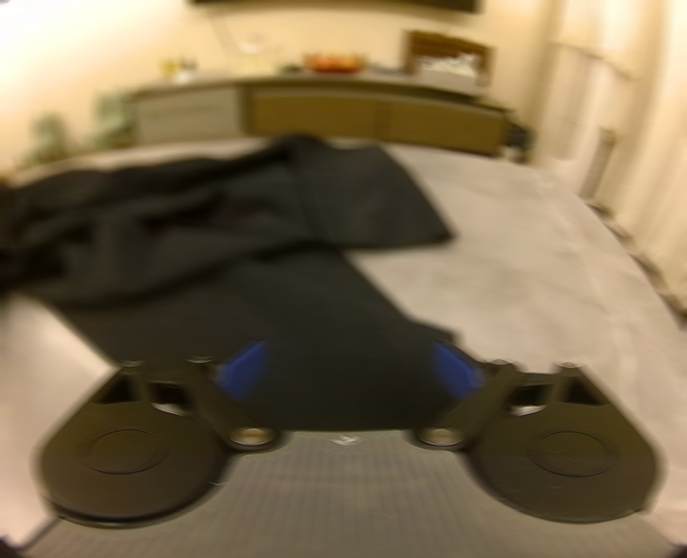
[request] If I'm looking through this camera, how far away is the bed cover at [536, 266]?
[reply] 27.4 centimetres.
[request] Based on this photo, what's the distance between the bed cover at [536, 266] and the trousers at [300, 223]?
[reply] 22.9 centimetres.
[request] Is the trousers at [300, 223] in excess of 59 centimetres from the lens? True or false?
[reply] False.
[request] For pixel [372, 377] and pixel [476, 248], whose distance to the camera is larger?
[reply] Pixel [476, 248].
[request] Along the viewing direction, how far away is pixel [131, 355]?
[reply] 17.1 centimetres.
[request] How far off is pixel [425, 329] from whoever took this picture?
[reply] 21.2 centimetres.
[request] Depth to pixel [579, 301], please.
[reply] 24.2 centimetres.
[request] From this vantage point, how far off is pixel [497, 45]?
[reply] 125.0 centimetres.
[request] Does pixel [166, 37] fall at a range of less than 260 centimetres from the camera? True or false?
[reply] True.
